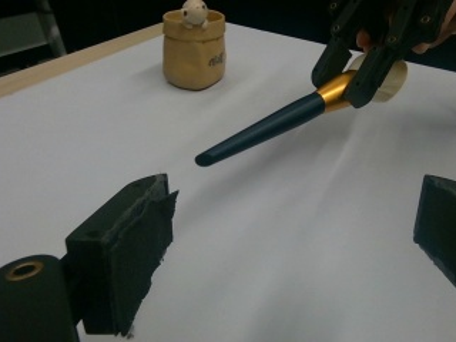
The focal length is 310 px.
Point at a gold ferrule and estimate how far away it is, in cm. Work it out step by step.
Location: (329, 91)
Edges: (334, 79), (347, 104)
Apparent size = sqrt((347 - 334)^2 + (104 - 79)^2) = 28 px
Physical size: about 2.1 cm
Distance = focal length * physical size / apparent size = 310 * 2.1 / 28 = 23.2 cm
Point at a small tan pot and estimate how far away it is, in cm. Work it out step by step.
Location: (194, 46)
Edges: (194, 26), (194, 89)
Apparent size = 89 - 26 = 63 px
Physical size: about 7.0 cm
Distance = focal length * physical size / apparent size = 310 * 7.0 / 63 = 34.4 cm
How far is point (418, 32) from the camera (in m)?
0.211
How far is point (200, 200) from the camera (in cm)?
24.9
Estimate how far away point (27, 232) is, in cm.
21.2
